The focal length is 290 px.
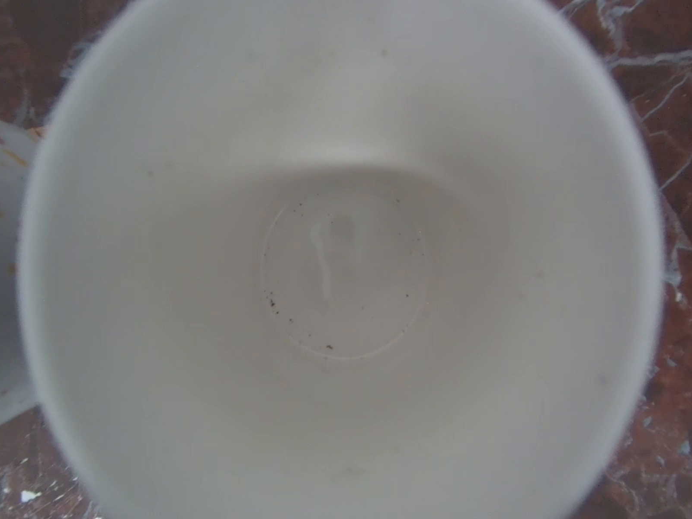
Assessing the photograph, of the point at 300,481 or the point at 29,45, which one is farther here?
the point at 29,45

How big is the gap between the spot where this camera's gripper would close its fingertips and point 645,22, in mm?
223

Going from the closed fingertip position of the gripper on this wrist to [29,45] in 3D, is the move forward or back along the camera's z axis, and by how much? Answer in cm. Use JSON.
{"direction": "forward", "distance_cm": 3.7}

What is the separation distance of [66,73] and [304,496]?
18.6 centimetres

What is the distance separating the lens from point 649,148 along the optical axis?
14.5 centimetres

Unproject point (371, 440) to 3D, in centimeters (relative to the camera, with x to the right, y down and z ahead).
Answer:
(0.6, 3.7, 6.5)

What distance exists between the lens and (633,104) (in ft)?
0.47

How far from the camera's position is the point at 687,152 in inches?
5.75

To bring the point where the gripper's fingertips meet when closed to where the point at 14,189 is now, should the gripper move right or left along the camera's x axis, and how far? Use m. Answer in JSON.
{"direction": "left", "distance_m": 0.076}

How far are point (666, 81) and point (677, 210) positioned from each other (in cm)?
5.9

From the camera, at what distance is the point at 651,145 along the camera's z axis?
145 mm

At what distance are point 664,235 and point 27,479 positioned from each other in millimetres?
321

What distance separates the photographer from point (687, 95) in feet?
0.48

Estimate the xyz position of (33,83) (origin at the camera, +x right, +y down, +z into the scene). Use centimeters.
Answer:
(-14.0, -7.4, 13.1)

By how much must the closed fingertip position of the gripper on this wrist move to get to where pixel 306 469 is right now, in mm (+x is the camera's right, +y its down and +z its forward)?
(-6, -13, -37)

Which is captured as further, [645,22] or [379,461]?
[645,22]

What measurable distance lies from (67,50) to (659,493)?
1.130 feet

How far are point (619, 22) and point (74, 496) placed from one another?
0.33 metres

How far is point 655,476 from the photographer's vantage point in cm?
14.6

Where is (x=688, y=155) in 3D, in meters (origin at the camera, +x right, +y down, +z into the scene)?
(0.170, -0.048, 0.146)

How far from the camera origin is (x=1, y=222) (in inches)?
2.44

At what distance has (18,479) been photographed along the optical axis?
0.432 ft

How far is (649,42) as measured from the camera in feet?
0.47

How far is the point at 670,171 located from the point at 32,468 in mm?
330

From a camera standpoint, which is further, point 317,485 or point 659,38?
point 659,38
